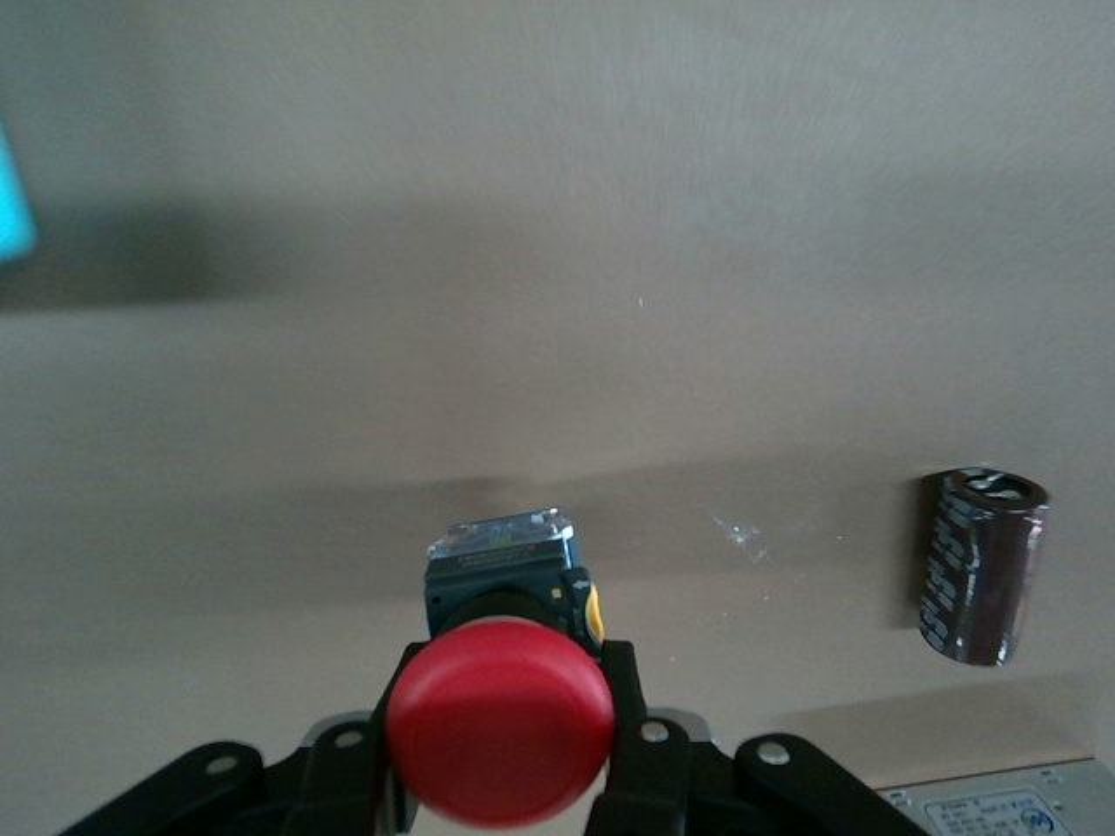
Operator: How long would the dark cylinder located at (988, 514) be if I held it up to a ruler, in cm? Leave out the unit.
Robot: 6.4
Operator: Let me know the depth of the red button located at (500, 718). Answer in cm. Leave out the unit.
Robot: 11.7
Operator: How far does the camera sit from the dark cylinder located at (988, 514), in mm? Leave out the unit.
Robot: 207
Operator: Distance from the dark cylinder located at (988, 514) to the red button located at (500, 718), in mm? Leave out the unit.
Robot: 170
